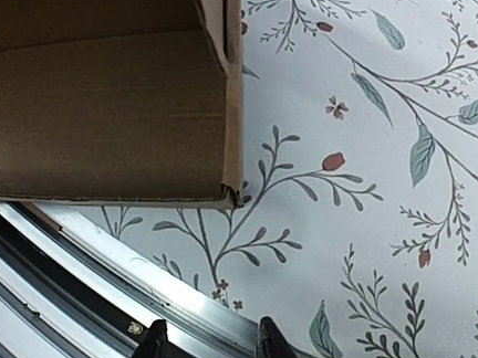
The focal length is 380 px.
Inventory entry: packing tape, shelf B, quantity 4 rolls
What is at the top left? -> A cardboard box
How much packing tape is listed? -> 4 rolls
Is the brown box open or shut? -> Open
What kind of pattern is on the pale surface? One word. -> Floral
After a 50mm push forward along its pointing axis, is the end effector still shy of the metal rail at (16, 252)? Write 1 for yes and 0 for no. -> 1
